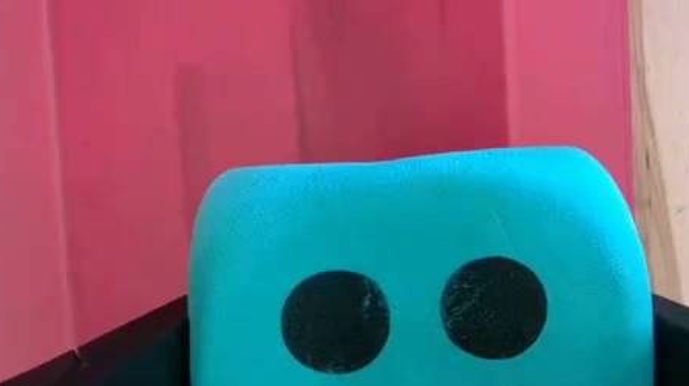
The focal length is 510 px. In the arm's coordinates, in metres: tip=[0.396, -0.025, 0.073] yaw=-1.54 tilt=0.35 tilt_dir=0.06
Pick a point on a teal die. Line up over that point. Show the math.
Teal die: pixel (414, 321)
Spot straight below the gripper: (421, 311)
Error right in the picture ≈ -0.004 m
Error up in the picture ≈ 0.004 m
Picture right, in the arm's axes = (cos(yaw), sin(yaw)) = (cos(-1.54), sin(-1.54)) = (0.031, -1.000)
Picture up, in the arm's axes = (-sin(yaw), cos(yaw)) = (1.000, 0.031)
Move = error right × picture right + error up × picture up = -0.004 × (0.031, -1.000) + 0.004 × (1.000, 0.031) = (0.004, 0.004) m
New position = tip + move = (0.396, -0.025) + (0.004, 0.004) = (0.400, -0.021) m
Length of the move = √(0.004² + 0.004²) = 0.006 m
Lined up before the move (within 0.02 m)? 0.006 < 0.02, so yes
